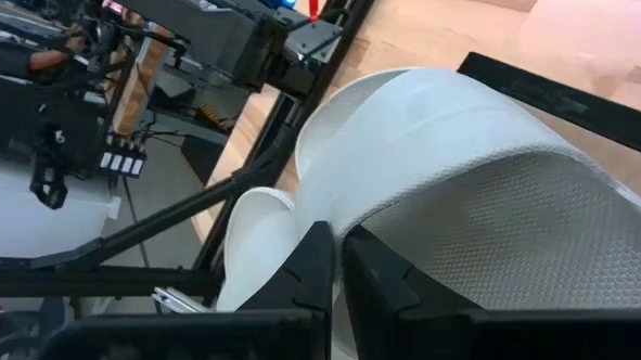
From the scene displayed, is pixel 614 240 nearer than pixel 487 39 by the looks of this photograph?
Yes

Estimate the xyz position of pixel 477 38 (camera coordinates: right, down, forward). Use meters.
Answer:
(0.157, -0.142, 0.354)

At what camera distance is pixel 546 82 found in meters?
0.298

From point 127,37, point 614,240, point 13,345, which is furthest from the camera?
point 13,345

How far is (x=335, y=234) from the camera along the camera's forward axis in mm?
98

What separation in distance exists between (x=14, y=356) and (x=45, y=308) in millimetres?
432

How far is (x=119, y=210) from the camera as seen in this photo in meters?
3.698

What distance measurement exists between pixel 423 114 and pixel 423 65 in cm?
30.9

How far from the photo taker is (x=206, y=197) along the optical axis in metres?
0.492

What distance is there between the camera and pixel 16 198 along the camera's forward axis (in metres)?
3.269

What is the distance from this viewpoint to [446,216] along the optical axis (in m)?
0.137

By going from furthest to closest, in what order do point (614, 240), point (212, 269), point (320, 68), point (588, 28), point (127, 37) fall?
point (127, 37) > point (212, 269) > point (320, 68) > point (588, 28) > point (614, 240)

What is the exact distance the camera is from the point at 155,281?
0.516 m

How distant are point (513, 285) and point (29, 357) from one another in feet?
13.543

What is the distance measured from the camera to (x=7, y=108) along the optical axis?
4.608ft

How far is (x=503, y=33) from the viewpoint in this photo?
1.106 ft

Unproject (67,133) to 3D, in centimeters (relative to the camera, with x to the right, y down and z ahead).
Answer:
(-112.7, -20.5, 152.2)

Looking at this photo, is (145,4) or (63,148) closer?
(145,4)

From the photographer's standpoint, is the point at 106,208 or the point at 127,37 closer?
the point at 127,37

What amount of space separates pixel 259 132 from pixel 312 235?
49.1 centimetres

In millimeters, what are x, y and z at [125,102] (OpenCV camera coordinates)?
(-774, -307, 1362)

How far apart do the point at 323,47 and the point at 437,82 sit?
1.187 feet

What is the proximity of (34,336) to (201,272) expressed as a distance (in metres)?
3.702
